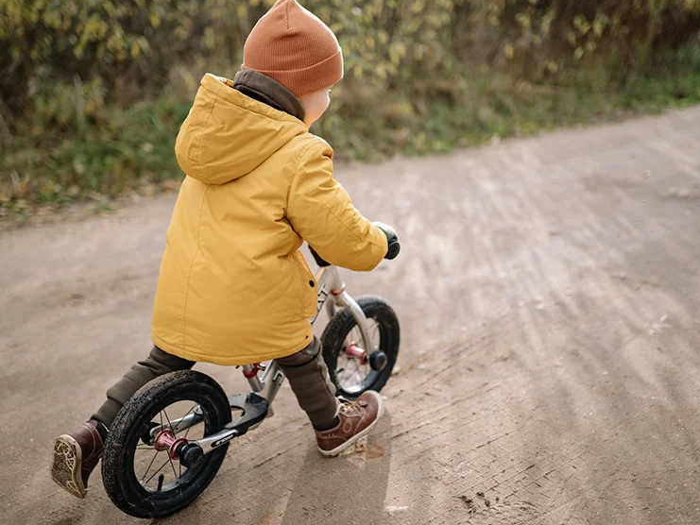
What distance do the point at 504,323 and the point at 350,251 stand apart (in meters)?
1.74

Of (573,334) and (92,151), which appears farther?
(92,151)

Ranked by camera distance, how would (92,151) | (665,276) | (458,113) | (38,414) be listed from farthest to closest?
(458,113) > (92,151) > (665,276) > (38,414)

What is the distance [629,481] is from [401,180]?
4152mm

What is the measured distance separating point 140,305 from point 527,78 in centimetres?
672

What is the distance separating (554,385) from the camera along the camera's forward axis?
10.2 ft

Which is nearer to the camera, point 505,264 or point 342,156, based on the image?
point 505,264

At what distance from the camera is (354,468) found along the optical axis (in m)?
2.66

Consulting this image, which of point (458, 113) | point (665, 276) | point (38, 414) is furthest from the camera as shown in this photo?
point (458, 113)

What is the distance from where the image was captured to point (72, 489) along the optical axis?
88.7 inches

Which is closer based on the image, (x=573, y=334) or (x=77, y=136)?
(x=573, y=334)

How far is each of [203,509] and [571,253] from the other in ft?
10.3

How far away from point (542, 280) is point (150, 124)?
4526mm

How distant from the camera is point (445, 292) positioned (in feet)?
13.8

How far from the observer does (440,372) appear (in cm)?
332

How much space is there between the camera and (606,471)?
2.54 metres

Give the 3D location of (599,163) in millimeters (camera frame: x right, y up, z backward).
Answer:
(2398, 949, -6378)

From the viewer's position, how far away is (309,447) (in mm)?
2829

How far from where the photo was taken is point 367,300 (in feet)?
9.89

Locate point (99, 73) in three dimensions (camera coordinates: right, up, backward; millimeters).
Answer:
(-2794, 2114, -7329)

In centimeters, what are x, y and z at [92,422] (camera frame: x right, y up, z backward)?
(-91, -57, -232)

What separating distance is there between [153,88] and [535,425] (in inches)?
246

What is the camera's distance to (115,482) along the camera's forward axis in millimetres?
2182
